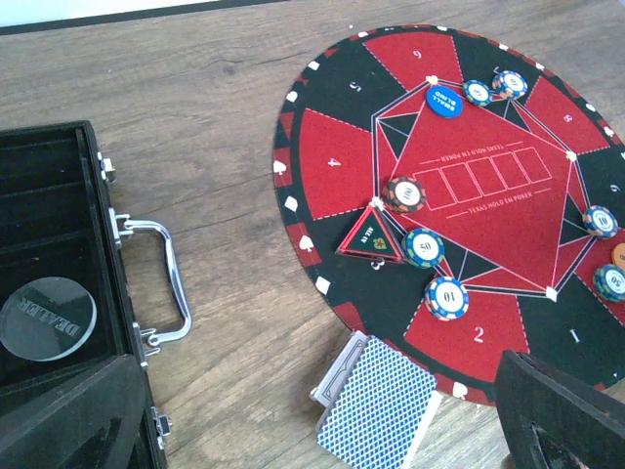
Quick sanity check: pixel (496, 74) more than 80 cm out from the camera?
Answer:
no
So which is further, pixel (519, 336) or pixel (24, 218)?
Answer:
pixel (519, 336)
am i right that pixel (93, 341) is further from camera than pixel (379, 283)
Answer:
no
what's the real distance pixel (1, 204) to pixel (93, 341)
(in centimeters) Roughly is fine. Digits only.
Answer:
13
What's the as-the-crow-flies distance from pixel (496, 74) to pixel (28, 227)? (in centimeters) Roughly is fine. Digits only.
Answer:
56
Find the distance between pixel (1, 204) and the camera. (in centimeters) Roughly is fine. Digits only.
Answer:
29
